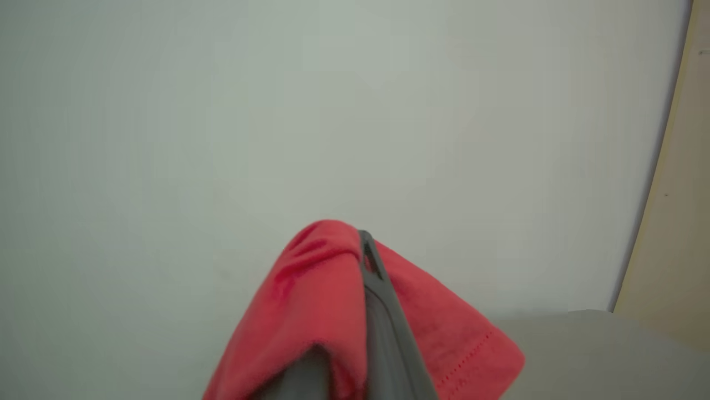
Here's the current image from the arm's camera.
Looking through the camera, the wall near [221, 111] is about 19.2 in away.
Seen from the camera, pixel [112, 23] lies at a depth of 16.3 in.
Pixel [640, 180] is at a depth of 30.5 in.
Pixel [330, 97] is at a depth of 20.8 in.
Between the wall near [221, 111] and pixel [495, 50], the distance is 23.1 in.
Between pixel [73, 129] and pixel [518, 93], the one that lies farther from the camera is pixel [518, 93].
The actual distance between pixel [518, 93] and pixel [578, 91] is close to 7.2 in.
The camera's distance to pixel [578, 91] comes out to 25.3 in.
